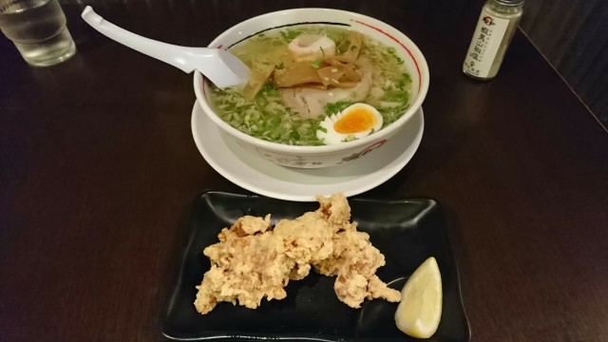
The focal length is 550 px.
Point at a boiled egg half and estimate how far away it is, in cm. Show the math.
Location: (350, 124)
Edges: (316, 135), (380, 114)
Size in the image = √((380 - 316)² + (135 - 114)²) = 67 px
Physical size ≈ 5.6 cm
Depth = focal length · physical size / size in the image = 550 · 5.6 / 67 = 46.0 cm
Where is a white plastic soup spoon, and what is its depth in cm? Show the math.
Location: (177, 55)
Edges: (82, 15), (247, 78)
Size in the image = √((247 - 82)² + (78 - 15)²) = 177 px
Physical size ≈ 15.4 cm
Depth = focal length · physical size / size in the image = 550 · 15.4 / 177 = 47.9 cm
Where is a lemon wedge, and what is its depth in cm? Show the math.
Location: (421, 301)
Edges: (413, 336), (431, 256)
Size in the image = √((431 - 413)² + (336 - 256)²) = 82 px
Physical size ≈ 5.7 cm
Depth = focal length · physical size / size in the image = 550 · 5.7 / 82 = 38.2 cm
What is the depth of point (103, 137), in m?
0.53
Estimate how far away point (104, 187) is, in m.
0.48
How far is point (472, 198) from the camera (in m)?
0.48
